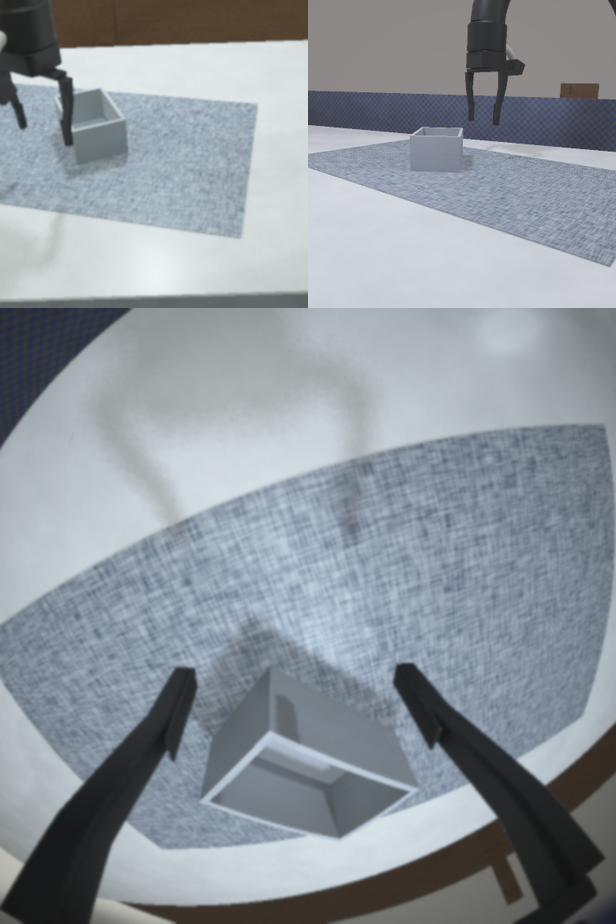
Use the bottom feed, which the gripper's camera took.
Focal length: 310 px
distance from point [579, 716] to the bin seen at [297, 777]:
37.1 centimetres
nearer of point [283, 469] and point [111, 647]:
Point [283, 469]
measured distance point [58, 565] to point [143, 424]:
10.5 centimetres
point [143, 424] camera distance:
12.8 centimetres
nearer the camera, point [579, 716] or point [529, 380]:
Point [529, 380]
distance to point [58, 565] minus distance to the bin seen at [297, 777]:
-7.9 centimetres
